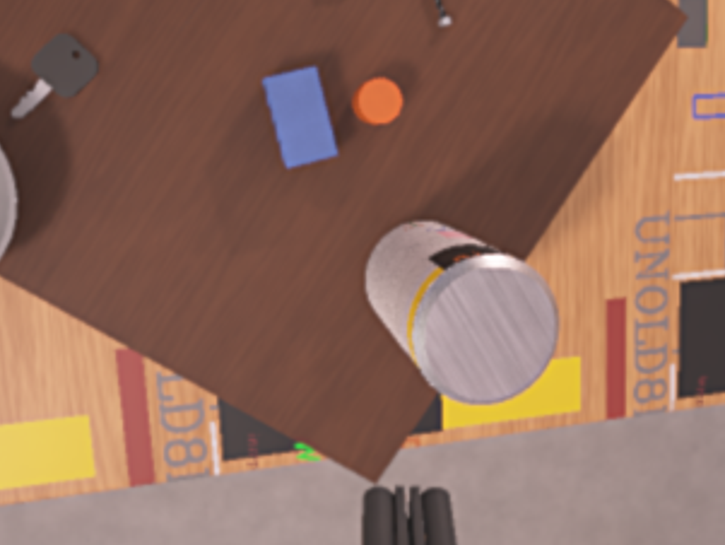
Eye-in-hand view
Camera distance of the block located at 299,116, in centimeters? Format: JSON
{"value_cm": 35.7}
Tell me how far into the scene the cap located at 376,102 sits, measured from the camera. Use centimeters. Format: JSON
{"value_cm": 36.2}
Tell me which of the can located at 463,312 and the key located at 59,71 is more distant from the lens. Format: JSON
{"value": "key"}
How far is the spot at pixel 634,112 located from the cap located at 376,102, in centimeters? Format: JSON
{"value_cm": 16.7}
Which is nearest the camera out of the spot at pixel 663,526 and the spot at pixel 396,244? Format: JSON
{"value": "spot at pixel 396,244"}
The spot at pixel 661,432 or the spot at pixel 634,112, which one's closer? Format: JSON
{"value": "spot at pixel 634,112"}
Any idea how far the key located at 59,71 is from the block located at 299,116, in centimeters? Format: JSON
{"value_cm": 12.3}
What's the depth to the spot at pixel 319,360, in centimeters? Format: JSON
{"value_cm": 40.8}
